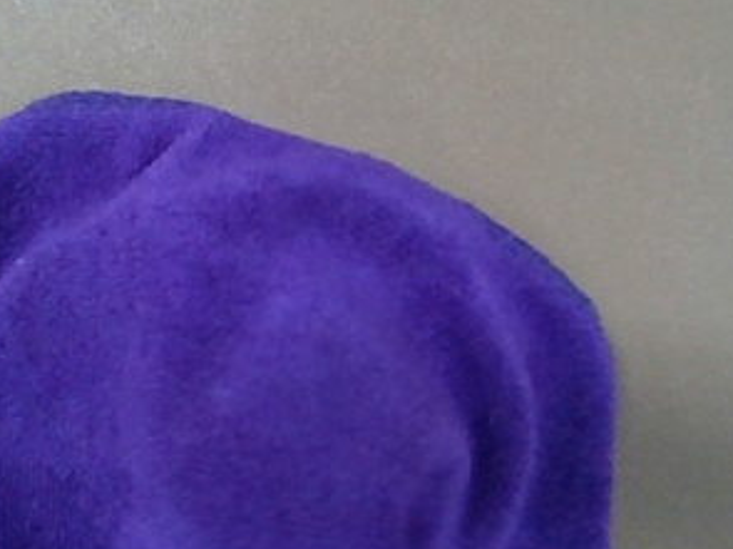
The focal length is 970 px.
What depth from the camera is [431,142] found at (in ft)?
0.595

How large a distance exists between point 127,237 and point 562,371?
0.079 m

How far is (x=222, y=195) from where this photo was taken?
154mm

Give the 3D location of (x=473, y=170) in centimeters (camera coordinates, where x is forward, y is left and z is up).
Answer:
(18.2, -2.0, 1.9)

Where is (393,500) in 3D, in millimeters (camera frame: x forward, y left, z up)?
(139, -4, -33)

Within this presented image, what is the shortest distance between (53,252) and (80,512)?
4.2 cm

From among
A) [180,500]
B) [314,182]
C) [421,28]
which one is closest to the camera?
[180,500]

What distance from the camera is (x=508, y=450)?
0.539 ft

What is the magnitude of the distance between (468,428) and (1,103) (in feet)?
0.349

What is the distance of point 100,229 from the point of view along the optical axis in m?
0.153

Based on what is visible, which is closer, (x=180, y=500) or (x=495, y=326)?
(x=180, y=500)

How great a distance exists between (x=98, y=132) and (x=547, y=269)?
83mm

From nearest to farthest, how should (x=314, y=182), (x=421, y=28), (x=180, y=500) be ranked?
(x=180, y=500)
(x=314, y=182)
(x=421, y=28)

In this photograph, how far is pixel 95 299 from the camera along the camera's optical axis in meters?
0.149

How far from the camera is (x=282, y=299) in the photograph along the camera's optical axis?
0.145m

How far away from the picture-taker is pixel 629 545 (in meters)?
0.188

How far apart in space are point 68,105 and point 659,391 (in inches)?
4.78

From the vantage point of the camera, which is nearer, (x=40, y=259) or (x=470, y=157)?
(x=40, y=259)

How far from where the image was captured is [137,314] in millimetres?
147

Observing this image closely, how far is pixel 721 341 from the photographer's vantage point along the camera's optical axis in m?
0.185

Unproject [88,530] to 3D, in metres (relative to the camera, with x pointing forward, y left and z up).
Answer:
(0.142, 0.042, -0.039)

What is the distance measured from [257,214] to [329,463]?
0.042 meters

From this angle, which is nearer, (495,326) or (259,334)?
(259,334)
